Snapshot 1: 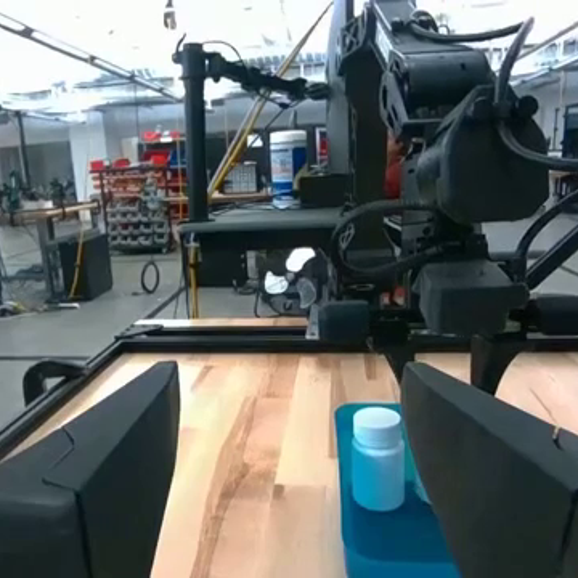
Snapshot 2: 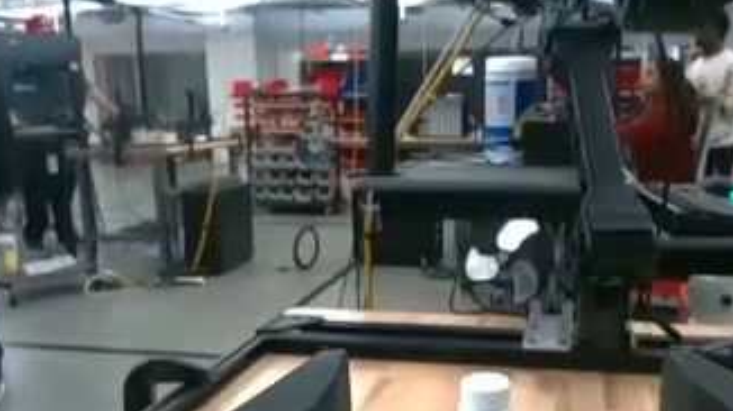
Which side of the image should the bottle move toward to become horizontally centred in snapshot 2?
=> left
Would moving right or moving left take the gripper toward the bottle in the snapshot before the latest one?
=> right
